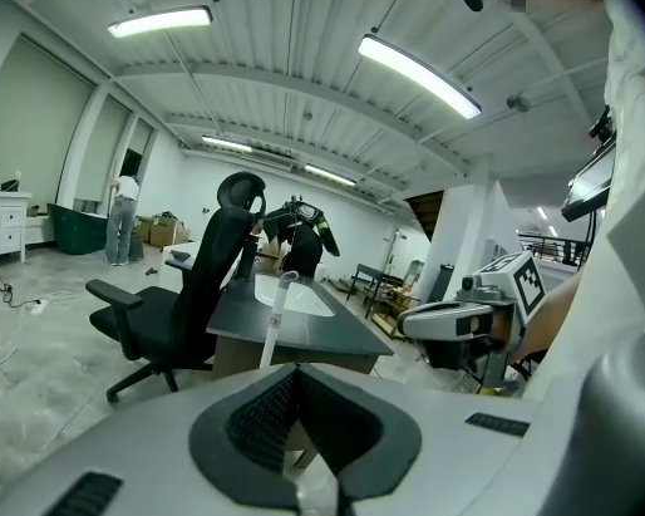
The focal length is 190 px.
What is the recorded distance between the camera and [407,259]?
5.570m

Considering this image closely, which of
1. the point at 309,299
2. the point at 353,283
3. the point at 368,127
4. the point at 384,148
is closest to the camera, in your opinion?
the point at 309,299

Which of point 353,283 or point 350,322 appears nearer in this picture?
point 350,322

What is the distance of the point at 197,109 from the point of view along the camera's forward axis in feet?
8.869

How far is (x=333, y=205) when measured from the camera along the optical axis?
16.794 feet

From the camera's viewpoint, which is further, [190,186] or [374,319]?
[190,186]

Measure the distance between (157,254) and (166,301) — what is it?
3026mm

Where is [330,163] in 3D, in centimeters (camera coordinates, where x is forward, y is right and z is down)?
(392.6, 20.9, -203.4)

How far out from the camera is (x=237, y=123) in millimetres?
3244

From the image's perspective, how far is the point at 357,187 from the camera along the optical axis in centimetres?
504.5

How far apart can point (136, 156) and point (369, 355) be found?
5245mm

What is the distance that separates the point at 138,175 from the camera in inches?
115.08

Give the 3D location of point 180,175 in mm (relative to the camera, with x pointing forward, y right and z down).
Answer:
(4190, -3859, -2407)

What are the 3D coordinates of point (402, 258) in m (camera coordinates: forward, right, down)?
(5.592, 2.393, -0.018)

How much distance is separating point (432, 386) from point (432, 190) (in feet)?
10.989

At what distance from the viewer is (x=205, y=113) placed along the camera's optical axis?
2839mm

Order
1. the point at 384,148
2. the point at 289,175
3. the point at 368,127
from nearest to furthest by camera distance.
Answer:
the point at 368,127, the point at 384,148, the point at 289,175

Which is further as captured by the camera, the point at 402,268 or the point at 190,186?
the point at 402,268

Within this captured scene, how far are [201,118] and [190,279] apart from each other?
4.438 metres

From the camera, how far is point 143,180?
3005mm

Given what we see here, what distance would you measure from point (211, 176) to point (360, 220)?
4312 mm

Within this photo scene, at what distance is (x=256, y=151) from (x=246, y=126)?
0.725 m

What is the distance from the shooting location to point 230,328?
342 mm
